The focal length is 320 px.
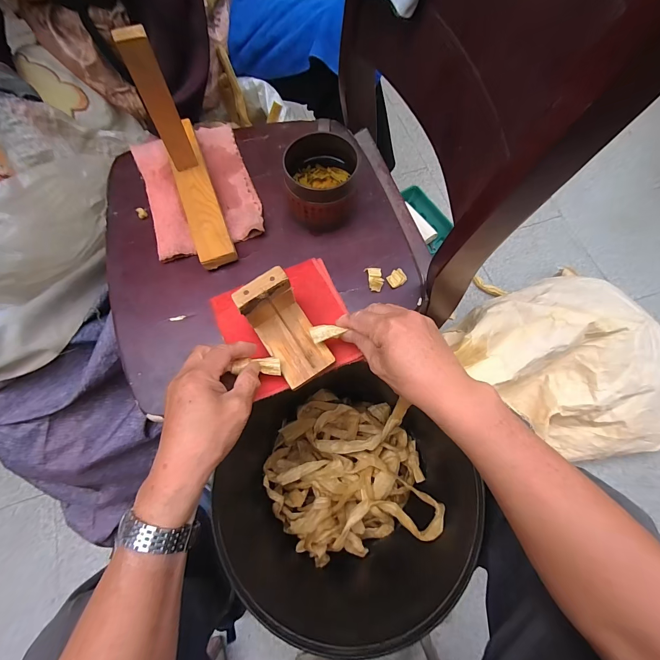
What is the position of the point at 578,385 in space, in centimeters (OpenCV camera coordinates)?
(44.7, 10.0, 57.9)

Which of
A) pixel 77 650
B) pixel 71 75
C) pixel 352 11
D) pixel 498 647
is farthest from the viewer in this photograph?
pixel 71 75

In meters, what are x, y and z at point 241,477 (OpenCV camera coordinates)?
(-0.153, 0.255, 0.556)

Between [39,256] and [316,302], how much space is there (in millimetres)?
389

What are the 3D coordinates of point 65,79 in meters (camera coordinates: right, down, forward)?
(-0.489, -0.463, 0.591)

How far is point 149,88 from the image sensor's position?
36.5cm

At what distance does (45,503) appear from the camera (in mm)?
746

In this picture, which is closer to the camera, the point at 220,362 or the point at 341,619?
the point at 220,362

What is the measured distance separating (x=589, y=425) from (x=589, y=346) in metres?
0.168

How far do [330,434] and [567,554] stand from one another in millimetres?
439

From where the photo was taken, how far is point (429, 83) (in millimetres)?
338

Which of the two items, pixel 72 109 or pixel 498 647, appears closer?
pixel 498 647

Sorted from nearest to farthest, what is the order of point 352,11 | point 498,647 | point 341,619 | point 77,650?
point 77,650 < point 498,647 < point 352,11 < point 341,619

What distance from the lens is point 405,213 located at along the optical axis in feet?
1.582

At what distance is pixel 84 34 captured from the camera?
541 mm

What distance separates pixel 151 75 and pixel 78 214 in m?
0.223

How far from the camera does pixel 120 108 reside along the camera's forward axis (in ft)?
2.036

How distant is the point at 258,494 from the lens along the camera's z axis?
565 mm

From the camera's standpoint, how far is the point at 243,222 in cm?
44.5

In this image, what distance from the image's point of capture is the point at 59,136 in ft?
1.577

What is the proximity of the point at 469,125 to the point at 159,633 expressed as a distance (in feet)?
1.598

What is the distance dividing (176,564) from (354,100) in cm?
59.0

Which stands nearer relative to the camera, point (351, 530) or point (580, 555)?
point (580, 555)
